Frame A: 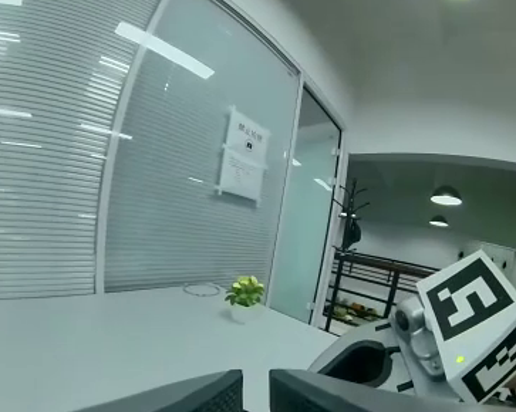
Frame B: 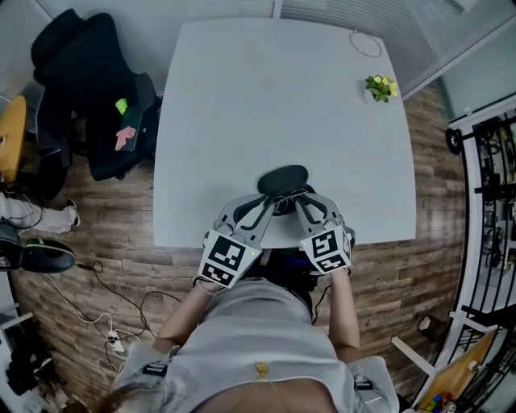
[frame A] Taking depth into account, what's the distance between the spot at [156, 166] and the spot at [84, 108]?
Just about 0.36 m.
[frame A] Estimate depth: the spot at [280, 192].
Close to 1.50 m.
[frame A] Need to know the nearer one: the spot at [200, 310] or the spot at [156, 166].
That's the spot at [200, 310].
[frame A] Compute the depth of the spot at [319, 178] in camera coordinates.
The spot at [319, 178] sits about 2.00 m away.
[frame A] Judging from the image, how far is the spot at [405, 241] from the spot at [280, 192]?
It comes to 4.08 m.
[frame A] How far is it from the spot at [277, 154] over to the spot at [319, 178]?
0.69 m or so.
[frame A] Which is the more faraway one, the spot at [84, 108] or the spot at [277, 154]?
It's the spot at [277, 154].
